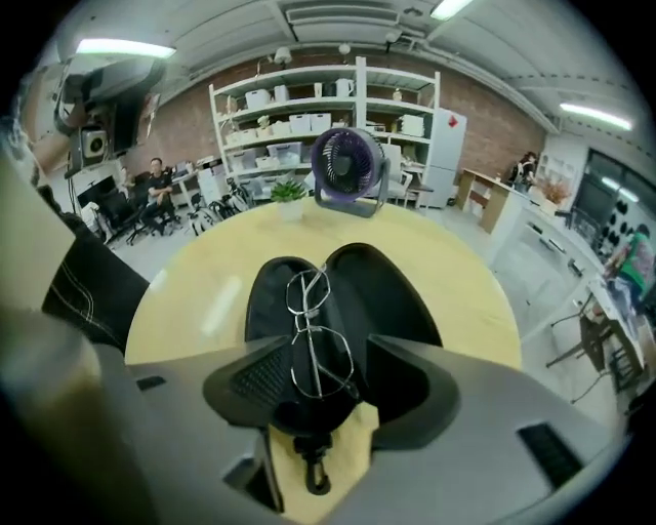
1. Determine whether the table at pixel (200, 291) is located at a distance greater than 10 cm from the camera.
yes
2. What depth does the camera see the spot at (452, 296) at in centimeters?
16.0 cm
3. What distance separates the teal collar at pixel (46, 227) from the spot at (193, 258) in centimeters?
teal collar not visible
